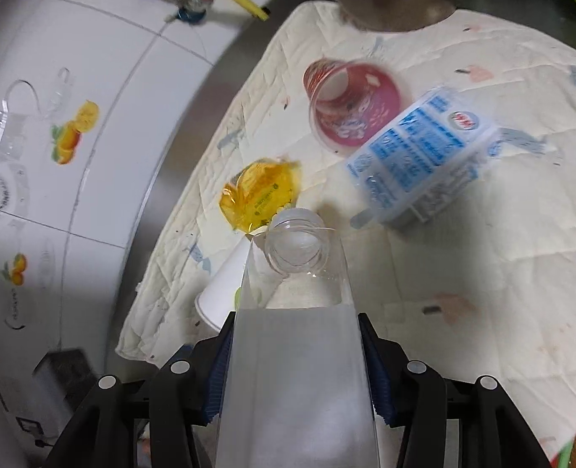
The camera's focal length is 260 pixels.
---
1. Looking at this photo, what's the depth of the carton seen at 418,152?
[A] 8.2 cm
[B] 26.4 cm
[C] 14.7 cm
C
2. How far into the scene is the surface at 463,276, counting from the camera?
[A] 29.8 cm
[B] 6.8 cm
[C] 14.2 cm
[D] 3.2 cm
C
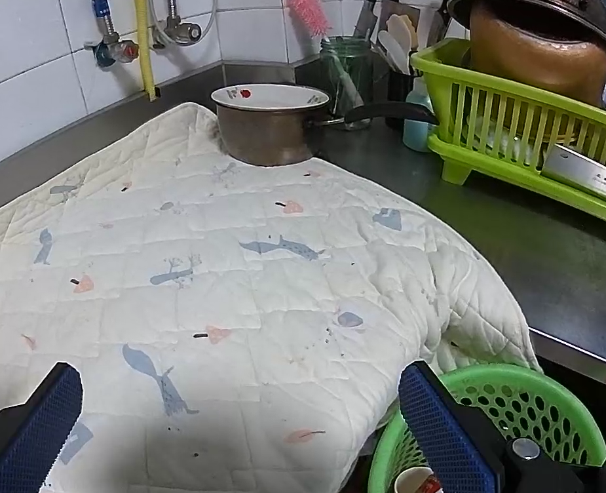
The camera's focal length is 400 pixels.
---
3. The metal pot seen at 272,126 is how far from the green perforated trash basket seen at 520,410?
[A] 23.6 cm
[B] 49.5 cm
B
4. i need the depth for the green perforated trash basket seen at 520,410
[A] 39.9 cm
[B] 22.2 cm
A
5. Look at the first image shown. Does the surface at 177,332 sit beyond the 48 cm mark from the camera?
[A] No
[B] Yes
A
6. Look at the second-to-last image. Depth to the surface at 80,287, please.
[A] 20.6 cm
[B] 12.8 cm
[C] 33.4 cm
C
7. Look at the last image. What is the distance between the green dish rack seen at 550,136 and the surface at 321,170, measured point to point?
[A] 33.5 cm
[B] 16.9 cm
A
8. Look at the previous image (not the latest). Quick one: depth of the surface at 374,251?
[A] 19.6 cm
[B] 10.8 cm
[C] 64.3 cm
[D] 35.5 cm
A
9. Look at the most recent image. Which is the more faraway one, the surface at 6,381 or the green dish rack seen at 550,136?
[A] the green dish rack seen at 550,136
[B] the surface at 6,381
A
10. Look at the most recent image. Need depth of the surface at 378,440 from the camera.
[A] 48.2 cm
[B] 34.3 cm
B
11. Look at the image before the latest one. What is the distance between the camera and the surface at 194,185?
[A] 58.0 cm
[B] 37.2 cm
B
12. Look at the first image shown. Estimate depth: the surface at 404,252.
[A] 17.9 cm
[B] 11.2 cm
A
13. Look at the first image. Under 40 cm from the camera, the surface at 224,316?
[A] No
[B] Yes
B
